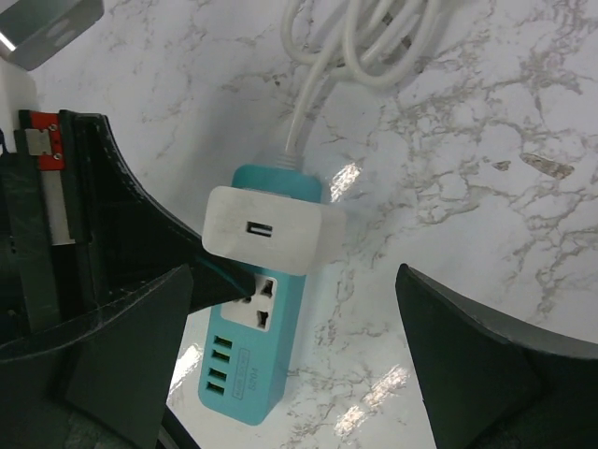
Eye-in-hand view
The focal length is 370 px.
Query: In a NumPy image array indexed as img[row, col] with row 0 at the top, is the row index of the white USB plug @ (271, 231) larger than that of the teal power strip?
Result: No.
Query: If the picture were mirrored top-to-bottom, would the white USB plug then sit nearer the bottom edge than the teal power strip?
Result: Yes.
